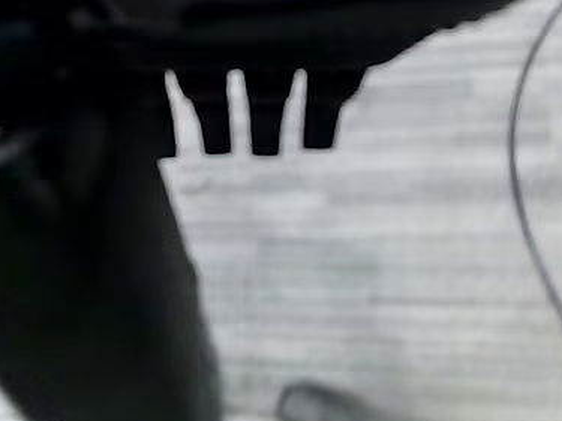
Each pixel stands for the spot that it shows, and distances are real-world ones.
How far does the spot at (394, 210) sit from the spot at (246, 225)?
approx. 199 mm
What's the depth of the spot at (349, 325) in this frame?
approx. 593 mm
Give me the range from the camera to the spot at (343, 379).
approx. 585 mm
